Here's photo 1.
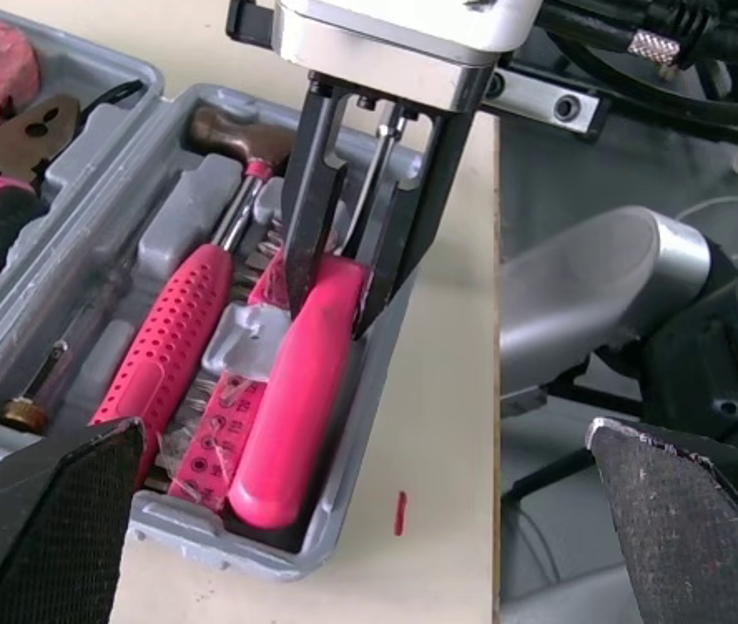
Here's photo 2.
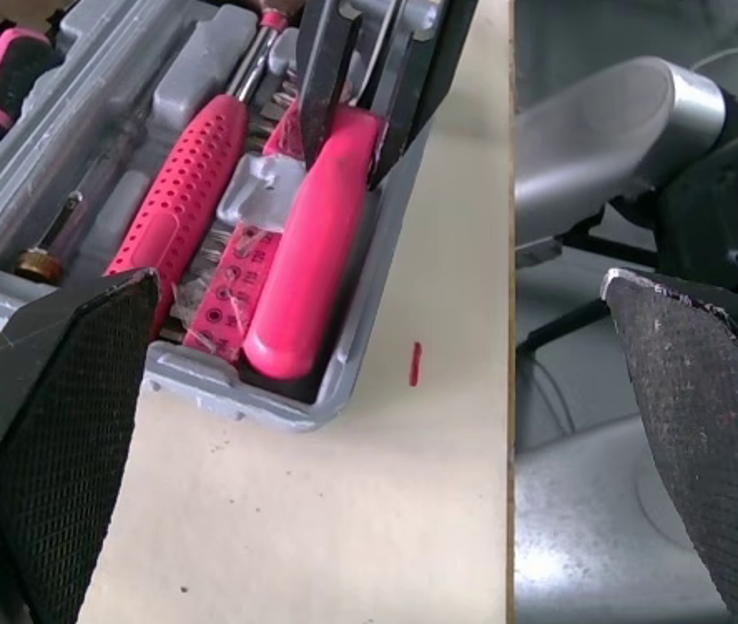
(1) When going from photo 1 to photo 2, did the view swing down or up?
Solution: Down.
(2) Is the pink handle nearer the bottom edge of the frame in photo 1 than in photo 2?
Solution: Yes.
